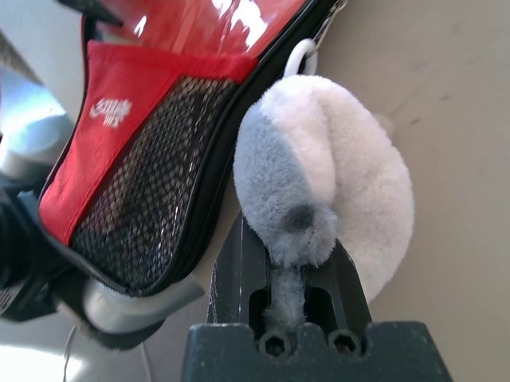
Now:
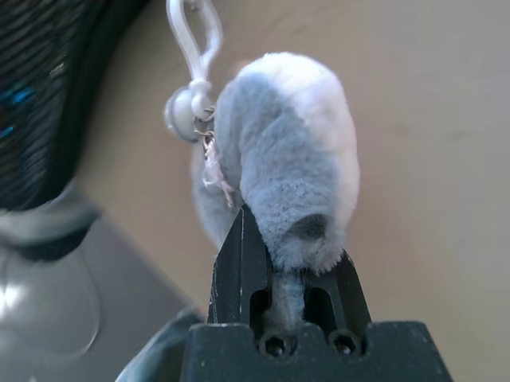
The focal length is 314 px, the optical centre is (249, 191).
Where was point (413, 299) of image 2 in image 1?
out of view
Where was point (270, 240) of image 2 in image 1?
moved
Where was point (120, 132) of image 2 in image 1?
hidden
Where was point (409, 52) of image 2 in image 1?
out of view
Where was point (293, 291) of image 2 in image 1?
moved
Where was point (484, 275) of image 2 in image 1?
out of view
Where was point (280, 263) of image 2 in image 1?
moved
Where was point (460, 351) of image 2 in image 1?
out of view
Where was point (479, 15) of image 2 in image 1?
out of view
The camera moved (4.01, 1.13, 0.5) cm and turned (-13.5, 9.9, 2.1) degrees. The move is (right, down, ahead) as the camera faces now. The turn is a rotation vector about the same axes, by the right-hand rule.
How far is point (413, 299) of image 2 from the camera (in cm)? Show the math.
Match in image 1: out of view, so can't triangulate
Depth ≈ 12.9 cm
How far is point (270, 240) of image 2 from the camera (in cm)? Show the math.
Match in image 1: it moved, so can't triangulate
Depth ≈ 8.8 cm
